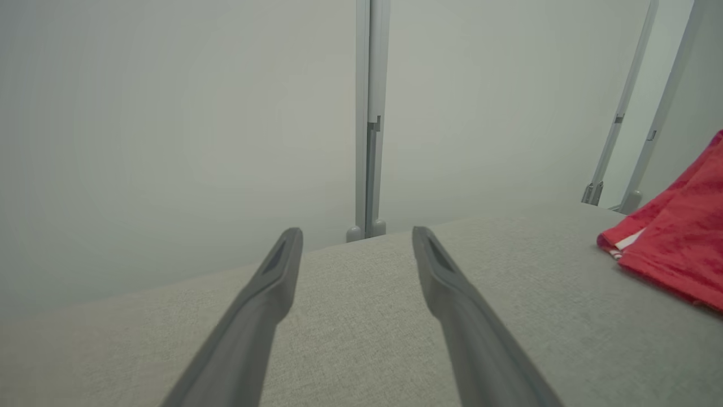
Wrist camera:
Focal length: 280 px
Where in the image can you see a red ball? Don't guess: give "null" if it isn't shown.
null
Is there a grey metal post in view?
Yes
